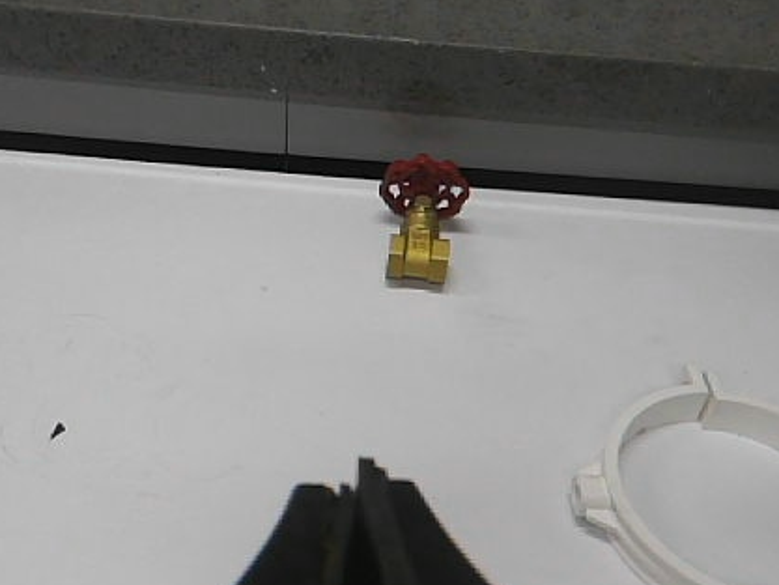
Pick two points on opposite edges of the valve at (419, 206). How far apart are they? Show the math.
Real size ≈ 7.1 cm
Edges: (401, 277), (432, 160)
Apparent size = √((432 - 401)² + (277 - 160)²) = 121 px
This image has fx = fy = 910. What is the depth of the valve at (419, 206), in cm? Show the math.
Depth = focal length × real size / apparent size = 910 × 7.1 / 121 = 53.4 cm
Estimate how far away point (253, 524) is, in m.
0.39
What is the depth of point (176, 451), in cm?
41.8
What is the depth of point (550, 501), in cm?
41.0
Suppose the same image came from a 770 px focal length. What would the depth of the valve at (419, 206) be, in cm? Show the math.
Depth = focal length × real size / apparent size = 770 × 7.1 / 121 = 45.2 cm
